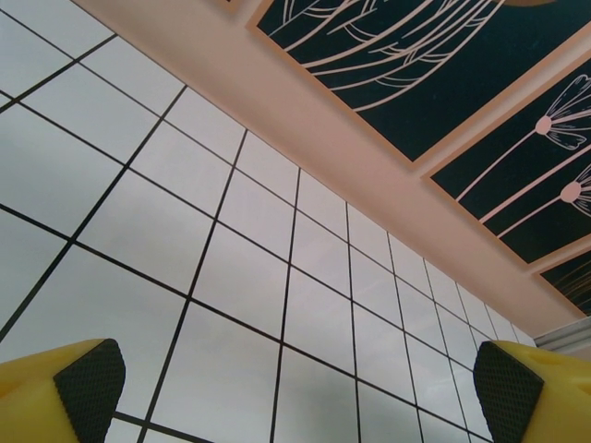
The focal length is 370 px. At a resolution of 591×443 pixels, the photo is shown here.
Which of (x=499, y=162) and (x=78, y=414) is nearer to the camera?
(x=78, y=414)

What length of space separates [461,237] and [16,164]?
2.177 ft

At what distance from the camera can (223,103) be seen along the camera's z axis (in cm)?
52.1

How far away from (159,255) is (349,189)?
37.3 centimetres

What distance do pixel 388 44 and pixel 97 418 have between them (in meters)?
0.502

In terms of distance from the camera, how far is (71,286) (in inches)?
9.99

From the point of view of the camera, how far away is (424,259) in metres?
0.682

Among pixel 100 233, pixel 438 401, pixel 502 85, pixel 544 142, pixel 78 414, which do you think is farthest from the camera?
pixel 544 142

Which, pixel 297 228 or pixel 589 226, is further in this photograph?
pixel 589 226

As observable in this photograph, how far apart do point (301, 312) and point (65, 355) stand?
320mm

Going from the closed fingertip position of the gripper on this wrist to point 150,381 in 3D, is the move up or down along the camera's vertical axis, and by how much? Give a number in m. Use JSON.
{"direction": "down", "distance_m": 0.076}

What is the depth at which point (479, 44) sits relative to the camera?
46.1 centimetres

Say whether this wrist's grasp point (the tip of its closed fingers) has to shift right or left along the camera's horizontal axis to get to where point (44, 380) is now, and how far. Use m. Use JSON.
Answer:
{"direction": "left", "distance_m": 0.049}

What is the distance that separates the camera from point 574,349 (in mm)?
829

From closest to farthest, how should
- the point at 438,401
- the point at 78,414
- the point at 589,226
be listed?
the point at 78,414
the point at 438,401
the point at 589,226

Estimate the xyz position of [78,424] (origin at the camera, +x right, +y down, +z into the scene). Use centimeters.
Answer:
(-4.6, 4.3, 7.8)

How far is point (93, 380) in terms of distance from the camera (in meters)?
0.083

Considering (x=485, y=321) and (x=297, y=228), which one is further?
(x=485, y=321)

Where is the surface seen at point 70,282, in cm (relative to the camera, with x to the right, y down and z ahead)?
(-15.7, 4.2, 25.5)

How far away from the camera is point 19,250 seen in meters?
0.245

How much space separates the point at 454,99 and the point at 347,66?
158 mm

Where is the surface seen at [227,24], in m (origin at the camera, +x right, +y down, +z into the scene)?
(-0.085, -0.255, 0.464)

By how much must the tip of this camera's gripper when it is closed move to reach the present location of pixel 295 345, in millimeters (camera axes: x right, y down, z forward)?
(0, 85, 262)

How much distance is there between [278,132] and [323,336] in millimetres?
312

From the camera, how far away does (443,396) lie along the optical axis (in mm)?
471

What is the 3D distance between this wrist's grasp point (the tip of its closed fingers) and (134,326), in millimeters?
214

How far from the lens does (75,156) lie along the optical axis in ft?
1.037
